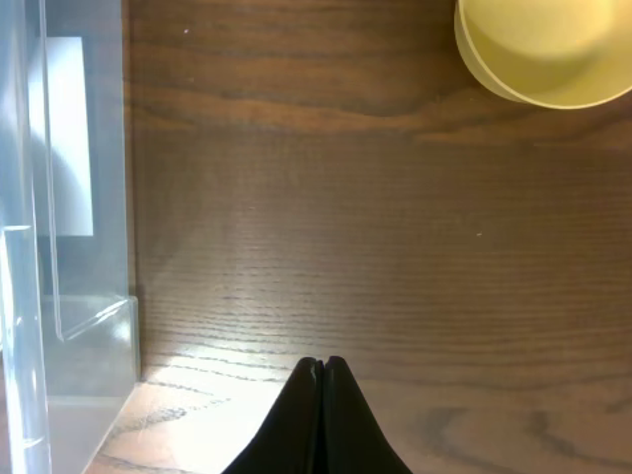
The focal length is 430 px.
Input: How far does the camera sit from pixel (237, 128) in cm? Tell me briefly.
Output: I'd estimate 27.3 cm.
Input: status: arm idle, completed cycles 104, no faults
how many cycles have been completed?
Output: 104 cycles
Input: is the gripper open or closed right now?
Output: it looks closed
Input: Where along the depth axis is the pale yellow bowl @ (574, 45), counting from the camera in cm? Tell me briefly.
Output: Its depth is about 26.4 cm.
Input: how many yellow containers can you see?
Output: there's just one yellow container.
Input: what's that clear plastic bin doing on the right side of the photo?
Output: the clear plastic bin is actually on the left side, sitting on the wood surface.
